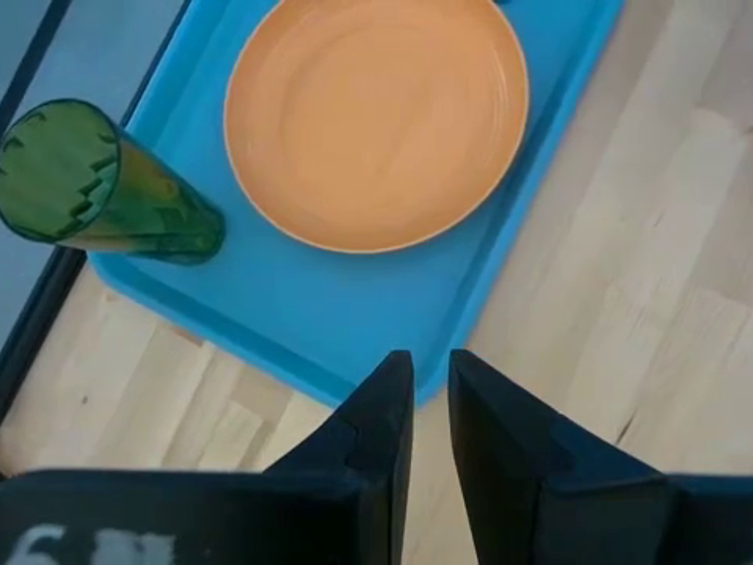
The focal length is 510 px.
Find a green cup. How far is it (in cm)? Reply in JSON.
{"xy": [87, 195], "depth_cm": 35.6}
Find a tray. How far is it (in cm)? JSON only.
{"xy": [306, 308], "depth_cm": 42.5}
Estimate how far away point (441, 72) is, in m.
0.422
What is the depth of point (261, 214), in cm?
41.2
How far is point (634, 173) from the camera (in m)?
0.393
